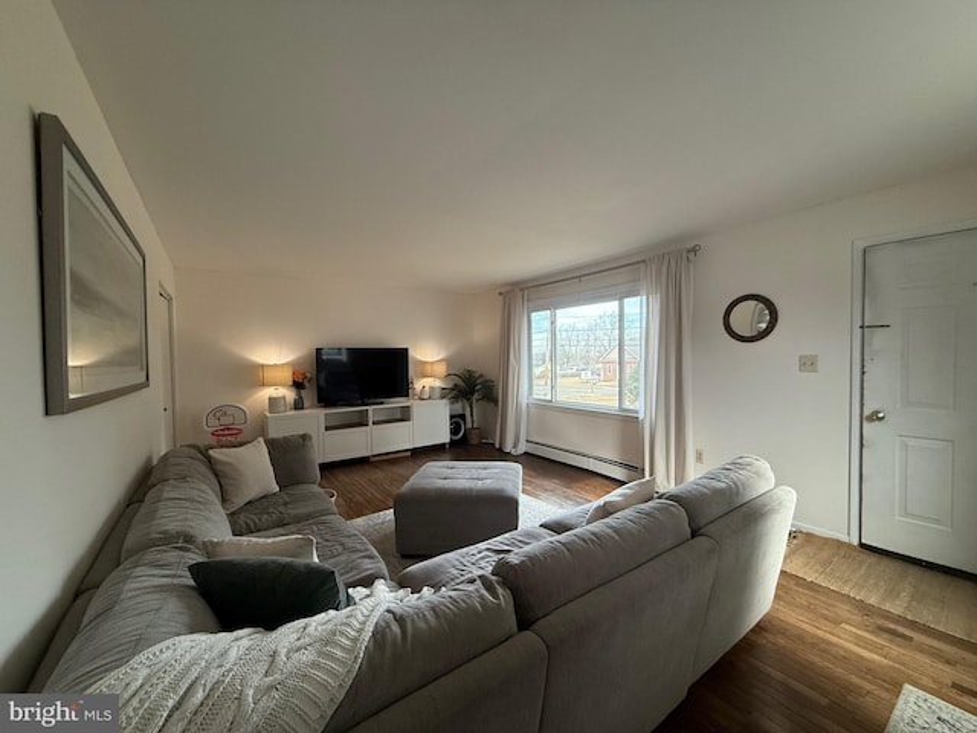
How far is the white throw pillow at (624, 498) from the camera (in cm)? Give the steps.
Edges: (585, 516), (656, 489)
Physical size ≈ 32.8 cm
Size in pixels = √((656 - 585)² + (516 - 489)²) = 76 px
Focal length ≈ 380 px
Distance = focal length · physical size / size in pixels = 380 · 32.8 / 76 = 164.0 cm
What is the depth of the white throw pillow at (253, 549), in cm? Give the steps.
Edges: (201, 545), (316, 549)
Physical size ≈ 36.3 cm
Size in pixels = √((316 - 201)² + (549 - 545)²) = 115 px
Distance = focal length · physical size / size in pixels = 380 · 36.3 / 115 = 119.9 cm
